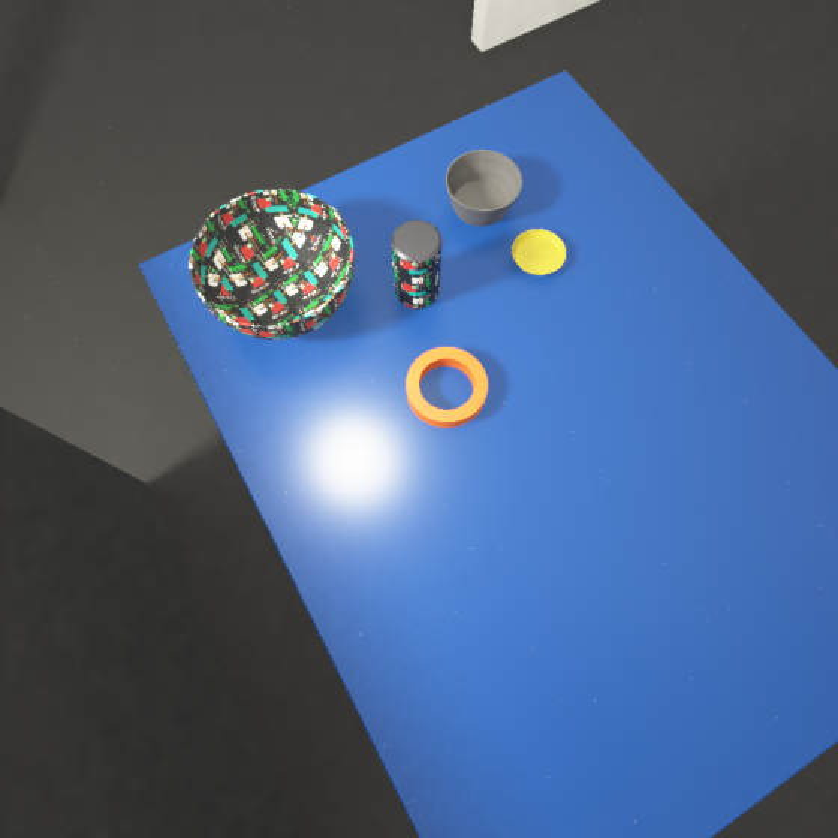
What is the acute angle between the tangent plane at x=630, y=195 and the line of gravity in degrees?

About 90°

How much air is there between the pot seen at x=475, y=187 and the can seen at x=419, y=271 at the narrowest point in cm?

About 10 centimeters

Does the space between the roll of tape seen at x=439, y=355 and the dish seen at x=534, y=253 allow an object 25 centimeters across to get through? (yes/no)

No

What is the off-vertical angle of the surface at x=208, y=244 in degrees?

About 9°

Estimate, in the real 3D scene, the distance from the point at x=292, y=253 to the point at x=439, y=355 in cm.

About 28 centimeters

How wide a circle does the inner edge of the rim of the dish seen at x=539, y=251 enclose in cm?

About 8 centimeters

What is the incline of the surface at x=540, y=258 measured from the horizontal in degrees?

About 0°

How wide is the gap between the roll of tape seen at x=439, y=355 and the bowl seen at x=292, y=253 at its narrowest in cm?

About 13 centimeters

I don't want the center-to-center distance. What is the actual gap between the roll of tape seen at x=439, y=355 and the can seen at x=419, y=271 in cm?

About 8 centimeters

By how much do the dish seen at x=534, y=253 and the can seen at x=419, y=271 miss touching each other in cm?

About 12 centimeters

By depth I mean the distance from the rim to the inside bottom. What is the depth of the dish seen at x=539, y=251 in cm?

About 1 centimeter

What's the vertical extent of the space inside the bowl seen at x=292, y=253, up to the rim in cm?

About 9 centimeters

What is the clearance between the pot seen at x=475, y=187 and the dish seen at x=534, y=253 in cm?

About 4 centimeters

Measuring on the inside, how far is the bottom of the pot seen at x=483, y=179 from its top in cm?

About 5 centimeters

